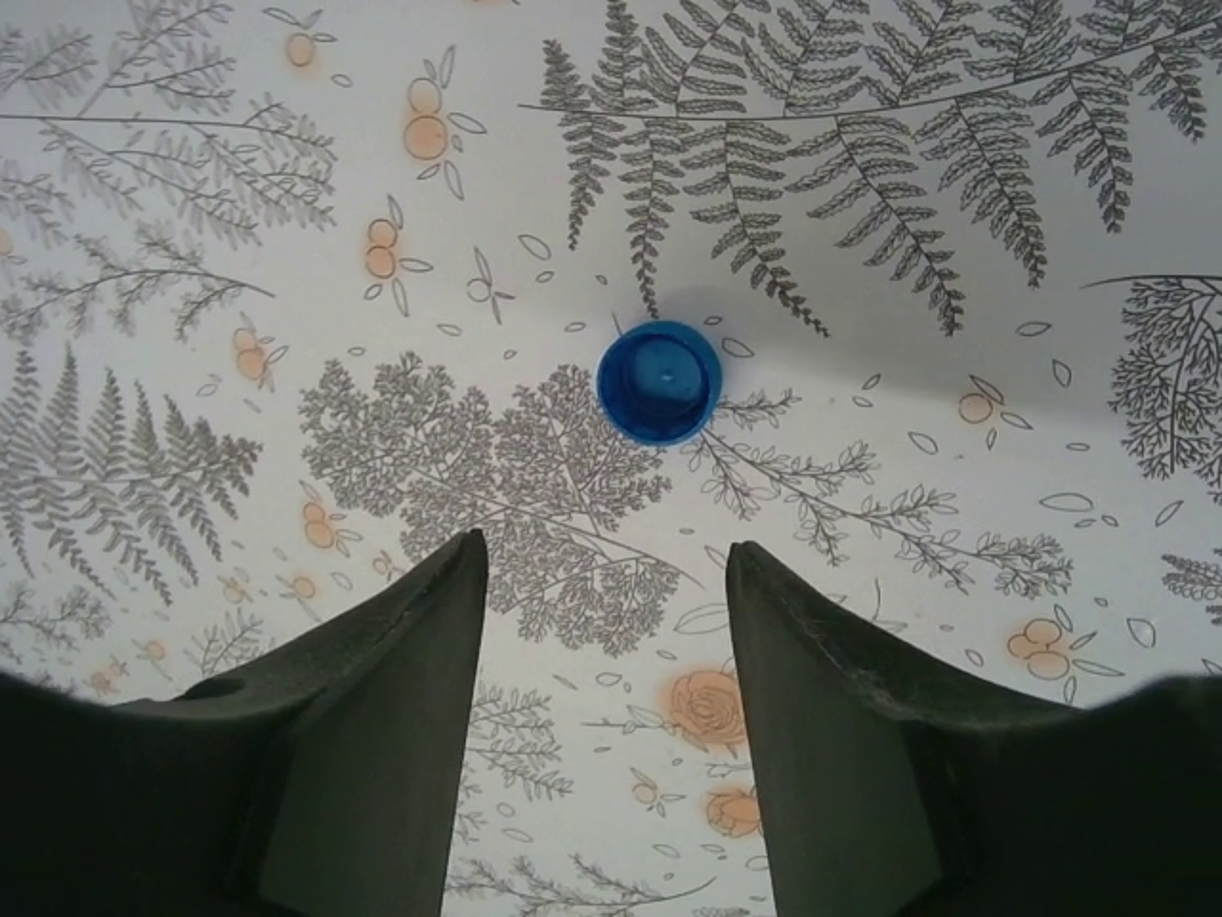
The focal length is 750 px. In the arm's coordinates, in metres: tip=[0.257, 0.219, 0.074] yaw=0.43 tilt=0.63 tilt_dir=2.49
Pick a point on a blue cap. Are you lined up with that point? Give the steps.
Blue cap: pixel (659, 373)
Spot straight below the gripper: (683, 458)
Gap right in the image: about -0.006 m
Gap up in the image: about 0.024 m
Image right, in the arm's axes = (cos(yaw), sin(yaw)) = (cos(0.43), sin(0.43)) = (0.909, 0.417)
Image up, in the arm's axes = (-sin(yaw), cos(yaw)) = (-0.417, 0.909)
Move = gap right * image right + gap up * image up = -0.006 * (0.909, 0.417) + 0.024 * (-0.417, 0.909) = (-0.015, 0.019) m
Target = tip + move = (0.257, 0.219) + (-0.015, 0.019) = (0.242, 0.238) m
Distance to move = sqrt((-0.015)^2 + 0.019^2) = 0.024 m
Lined up (within 0.02 m)? 0.024 >= 0.02, so no
